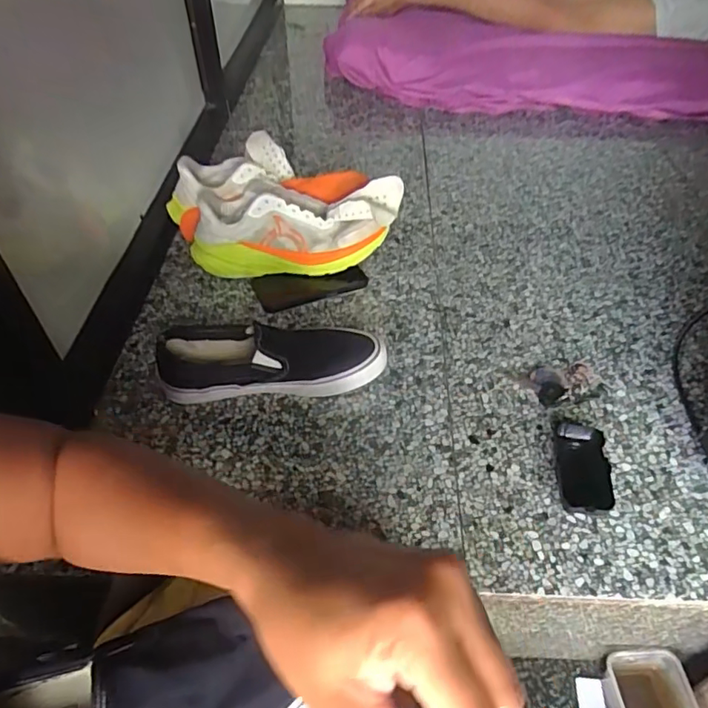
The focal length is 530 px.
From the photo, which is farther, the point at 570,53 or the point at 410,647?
the point at 570,53

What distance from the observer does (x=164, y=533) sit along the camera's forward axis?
0.295 meters

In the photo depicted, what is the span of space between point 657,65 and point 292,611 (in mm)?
1504

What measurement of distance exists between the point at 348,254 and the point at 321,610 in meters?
0.647

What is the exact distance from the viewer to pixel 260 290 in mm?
836

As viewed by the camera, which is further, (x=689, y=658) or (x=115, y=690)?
(x=689, y=658)

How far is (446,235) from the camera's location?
913 millimetres

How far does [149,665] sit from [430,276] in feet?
2.135

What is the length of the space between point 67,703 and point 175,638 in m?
0.102

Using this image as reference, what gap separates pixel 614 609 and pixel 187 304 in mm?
656

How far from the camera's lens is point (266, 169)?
87.0 cm

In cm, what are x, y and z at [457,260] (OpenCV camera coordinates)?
(16.3, -14.2, 86.3)

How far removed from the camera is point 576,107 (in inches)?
49.39

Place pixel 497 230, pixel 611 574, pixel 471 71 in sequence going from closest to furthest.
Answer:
pixel 611 574 → pixel 497 230 → pixel 471 71

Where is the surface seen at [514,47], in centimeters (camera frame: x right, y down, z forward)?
(37.0, -69.2, 131.1)

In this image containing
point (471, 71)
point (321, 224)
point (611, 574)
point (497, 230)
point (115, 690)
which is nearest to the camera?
point (115, 690)

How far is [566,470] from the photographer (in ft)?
1.875

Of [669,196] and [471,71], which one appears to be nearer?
[669,196]

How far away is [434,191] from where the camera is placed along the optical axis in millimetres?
1012

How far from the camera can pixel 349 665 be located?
18.9 cm

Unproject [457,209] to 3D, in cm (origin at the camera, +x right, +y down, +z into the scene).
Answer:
(18.2, -24.7, 96.8)

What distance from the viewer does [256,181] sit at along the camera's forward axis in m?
0.831

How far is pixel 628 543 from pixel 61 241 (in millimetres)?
885
